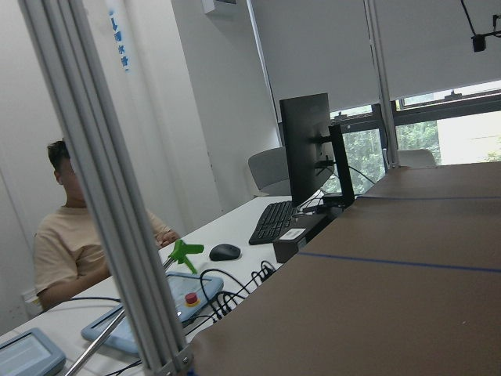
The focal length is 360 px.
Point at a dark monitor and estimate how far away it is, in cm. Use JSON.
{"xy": [311, 149], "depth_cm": 119.2}
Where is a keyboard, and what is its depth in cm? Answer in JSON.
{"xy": [275, 217], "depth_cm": 139.7}
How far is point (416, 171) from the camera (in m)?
1.287
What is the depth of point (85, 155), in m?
0.409
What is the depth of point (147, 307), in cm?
47.6
